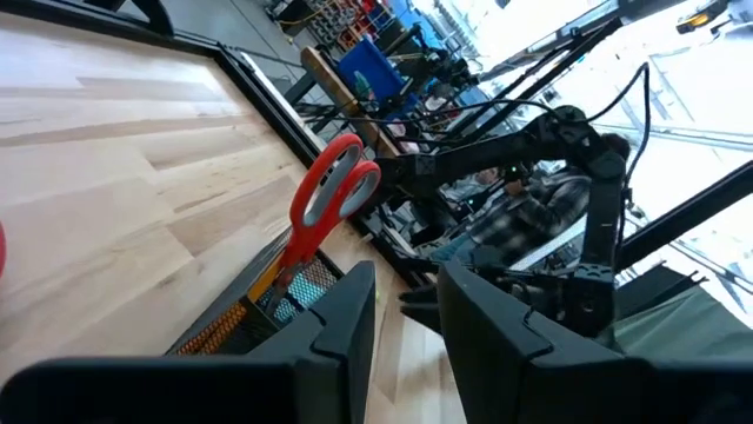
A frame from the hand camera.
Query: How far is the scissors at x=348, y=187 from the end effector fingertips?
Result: It measures 16.1 cm.
